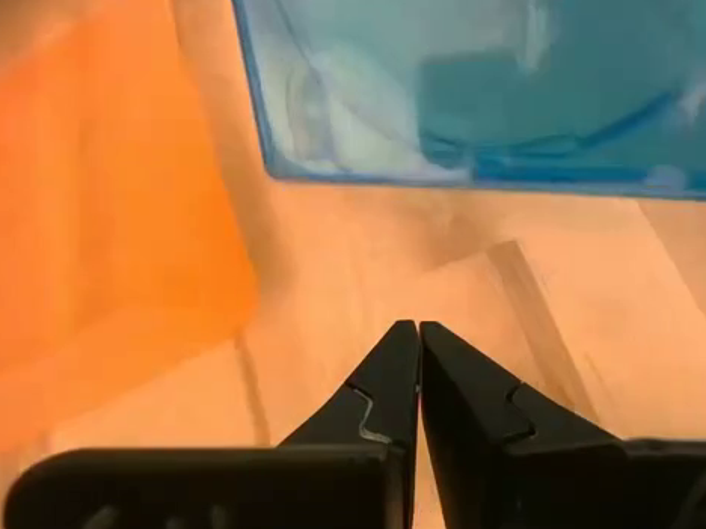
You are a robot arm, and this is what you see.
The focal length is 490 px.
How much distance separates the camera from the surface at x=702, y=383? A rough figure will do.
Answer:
The surface at x=702, y=383 sits about 15 centimeters away.
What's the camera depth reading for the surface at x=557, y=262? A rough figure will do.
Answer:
18 centimeters or so.
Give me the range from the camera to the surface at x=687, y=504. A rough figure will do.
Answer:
Around 3 centimeters.
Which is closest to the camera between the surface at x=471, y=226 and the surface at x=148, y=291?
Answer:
The surface at x=471, y=226 is nearer.
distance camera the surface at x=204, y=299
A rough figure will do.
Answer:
22 centimeters.
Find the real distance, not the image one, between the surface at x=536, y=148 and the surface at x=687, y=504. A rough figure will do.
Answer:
18 centimeters or so.
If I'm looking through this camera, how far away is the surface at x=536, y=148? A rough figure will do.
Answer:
19 centimeters, roughly.
